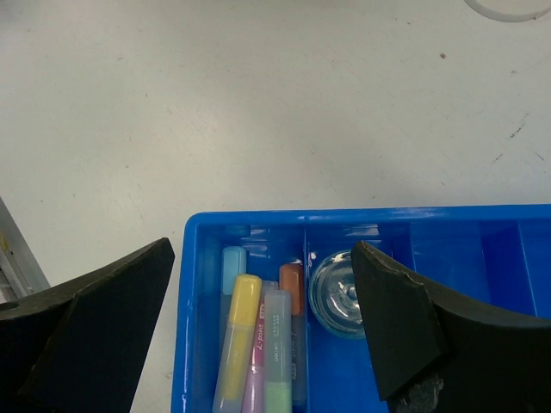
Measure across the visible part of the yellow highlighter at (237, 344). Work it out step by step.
Actual span ~ 2.2 cm
Edges: (224, 342), (250, 347)
Span in pixels = sqrt((250 - 224)**2 + (347 - 342)**2) = 26 px
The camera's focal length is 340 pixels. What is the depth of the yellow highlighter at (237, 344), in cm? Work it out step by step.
Distance = focal length * actual span / span in pixels = 340 * 2.2 / 26 = 28.8 cm
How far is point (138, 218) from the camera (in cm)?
35.3
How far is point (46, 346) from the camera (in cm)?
6.9
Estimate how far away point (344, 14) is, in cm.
39.2
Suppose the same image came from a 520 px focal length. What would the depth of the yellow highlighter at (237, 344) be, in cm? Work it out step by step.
Distance = focal length * actual span / span in pixels = 520 * 2.2 / 26 = 44.0 cm
